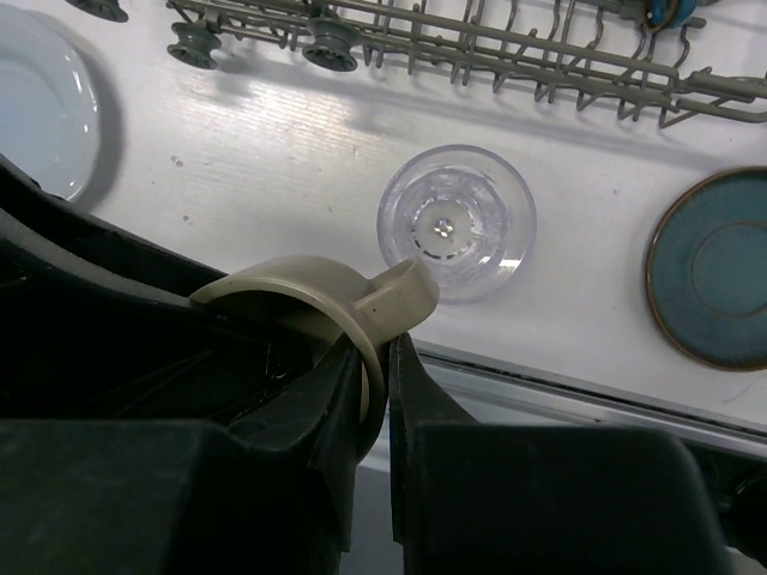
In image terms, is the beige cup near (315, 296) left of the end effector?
Yes.
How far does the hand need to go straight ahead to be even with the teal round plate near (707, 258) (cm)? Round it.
14 centimeters ahead.
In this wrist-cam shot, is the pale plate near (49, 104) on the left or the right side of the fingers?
Left, judging by the image.
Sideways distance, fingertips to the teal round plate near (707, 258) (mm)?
For the teal round plate near (707, 258): 224 millimeters to the right.
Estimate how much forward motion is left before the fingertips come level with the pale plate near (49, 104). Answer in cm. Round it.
About 22 centimeters along the axis.
